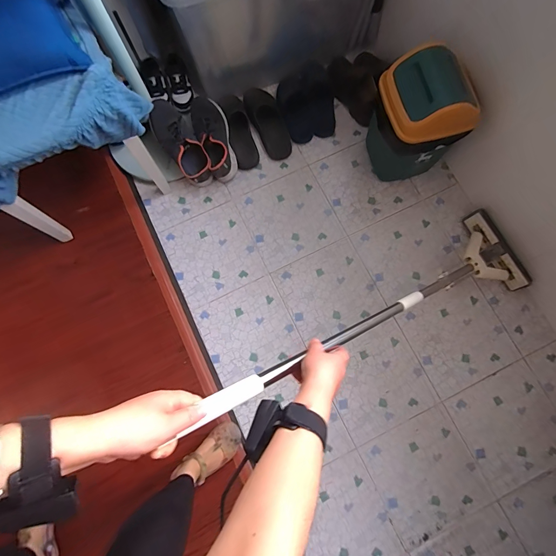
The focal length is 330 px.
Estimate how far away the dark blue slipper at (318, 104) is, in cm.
122.9
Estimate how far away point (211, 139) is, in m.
1.104
